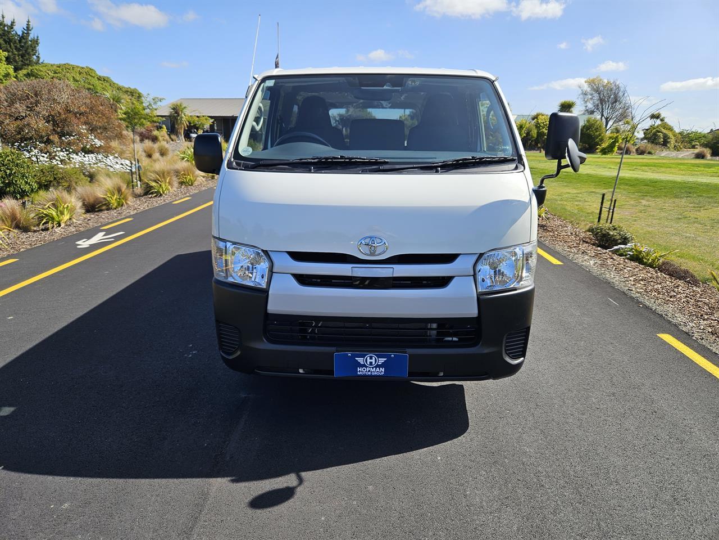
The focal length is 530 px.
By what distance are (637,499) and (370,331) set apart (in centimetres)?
163

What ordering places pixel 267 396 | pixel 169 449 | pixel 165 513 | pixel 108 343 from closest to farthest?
pixel 165 513, pixel 169 449, pixel 267 396, pixel 108 343

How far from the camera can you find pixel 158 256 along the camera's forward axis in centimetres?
791

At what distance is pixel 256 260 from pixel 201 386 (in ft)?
4.56

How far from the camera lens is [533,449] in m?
3.19

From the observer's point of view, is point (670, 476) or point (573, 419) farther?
point (573, 419)

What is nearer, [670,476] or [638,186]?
[670,476]

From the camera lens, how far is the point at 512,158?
3520mm

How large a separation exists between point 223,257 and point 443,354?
4.58ft

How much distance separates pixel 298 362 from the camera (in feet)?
10.1

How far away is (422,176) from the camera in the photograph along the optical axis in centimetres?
325

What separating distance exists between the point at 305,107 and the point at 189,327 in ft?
7.70

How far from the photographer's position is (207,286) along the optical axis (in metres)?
6.38

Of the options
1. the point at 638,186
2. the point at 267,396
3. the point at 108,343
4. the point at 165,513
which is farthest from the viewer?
the point at 638,186

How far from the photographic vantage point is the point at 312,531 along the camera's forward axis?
2.54 meters

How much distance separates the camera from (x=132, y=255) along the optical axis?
805cm

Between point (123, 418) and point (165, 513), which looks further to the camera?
point (123, 418)

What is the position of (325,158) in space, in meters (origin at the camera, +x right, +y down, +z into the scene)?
(-0.22, -0.73, 3.51)

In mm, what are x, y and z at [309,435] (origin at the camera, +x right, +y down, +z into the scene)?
(-311, 1030, 3340)

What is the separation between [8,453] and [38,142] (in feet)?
55.3

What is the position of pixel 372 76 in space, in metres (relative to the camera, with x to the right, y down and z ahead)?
(0.11, -1.56, 4.31)

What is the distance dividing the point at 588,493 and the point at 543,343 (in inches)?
83.2

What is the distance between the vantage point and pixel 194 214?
12.1 m
